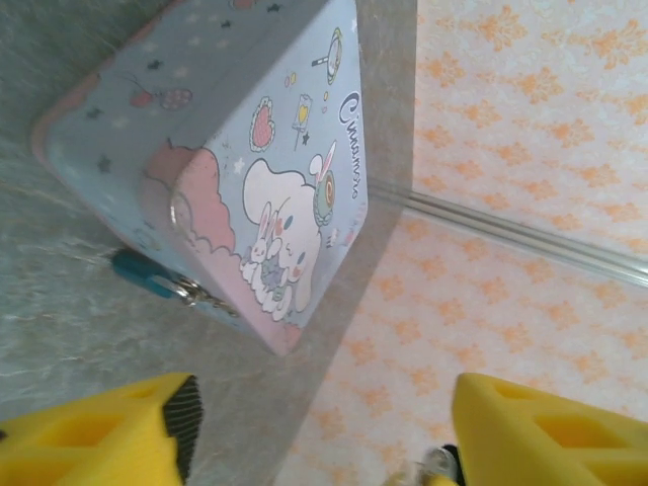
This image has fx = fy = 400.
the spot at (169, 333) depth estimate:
26.3 centimeters.
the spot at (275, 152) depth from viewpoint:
15.9 centimeters.
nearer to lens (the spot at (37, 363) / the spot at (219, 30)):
The spot at (219, 30).
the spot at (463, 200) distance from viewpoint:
81.2 centimeters.
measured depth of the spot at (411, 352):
75.2 centimeters.
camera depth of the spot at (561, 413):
7.0 centimeters.
